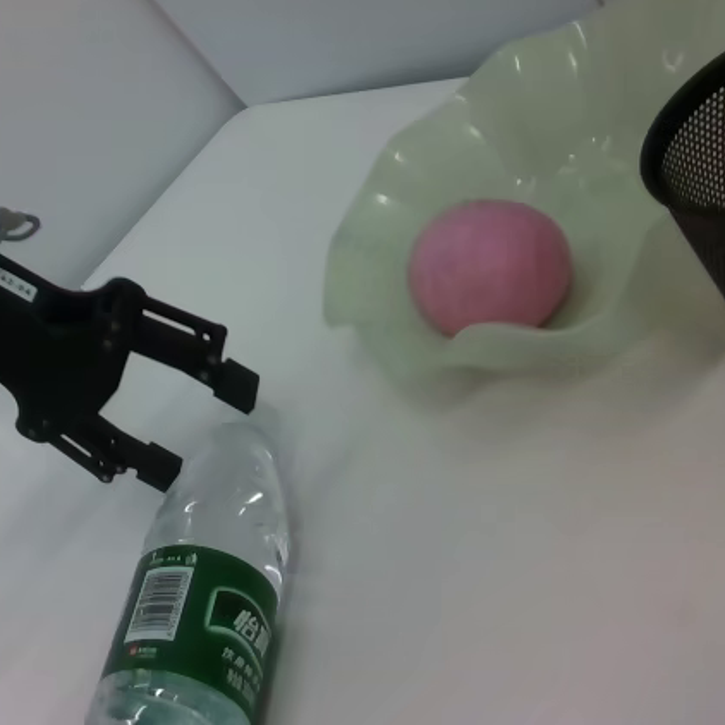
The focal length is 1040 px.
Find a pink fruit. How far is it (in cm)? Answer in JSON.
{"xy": [492, 265], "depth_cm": 41.1}
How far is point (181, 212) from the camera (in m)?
0.837
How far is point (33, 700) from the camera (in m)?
0.506
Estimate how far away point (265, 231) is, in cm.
70.1
